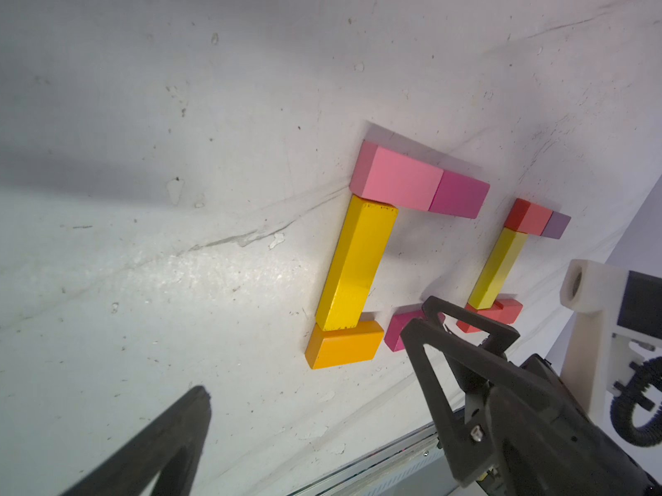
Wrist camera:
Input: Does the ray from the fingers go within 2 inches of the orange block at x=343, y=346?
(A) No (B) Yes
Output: (A) No
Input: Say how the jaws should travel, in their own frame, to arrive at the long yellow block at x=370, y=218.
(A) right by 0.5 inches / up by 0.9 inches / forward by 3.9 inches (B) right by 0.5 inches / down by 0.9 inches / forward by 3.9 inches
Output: (A) right by 0.5 inches / up by 0.9 inches / forward by 3.9 inches
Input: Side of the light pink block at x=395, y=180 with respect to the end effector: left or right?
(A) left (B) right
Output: (B) right
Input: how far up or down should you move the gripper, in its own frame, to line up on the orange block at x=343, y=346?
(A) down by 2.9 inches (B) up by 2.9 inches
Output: (A) down by 2.9 inches
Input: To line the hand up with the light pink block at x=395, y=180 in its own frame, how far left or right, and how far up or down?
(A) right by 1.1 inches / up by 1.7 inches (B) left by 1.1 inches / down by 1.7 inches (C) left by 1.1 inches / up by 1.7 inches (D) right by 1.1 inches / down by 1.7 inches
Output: (A) right by 1.1 inches / up by 1.7 inches
